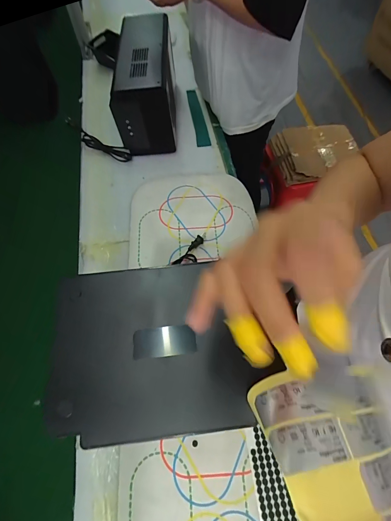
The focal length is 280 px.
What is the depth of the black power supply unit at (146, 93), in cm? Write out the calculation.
Edge pixels: (140, 15), (144, 155)
Physical span ≈ 40.0 cm
Span in the image = sqrt((144 - 140)^2 + (155 - 15)^2) = 140 px
Distance = focal length * physical span / span in the image = 280 * 40.0 / 140 = 80.0 cm
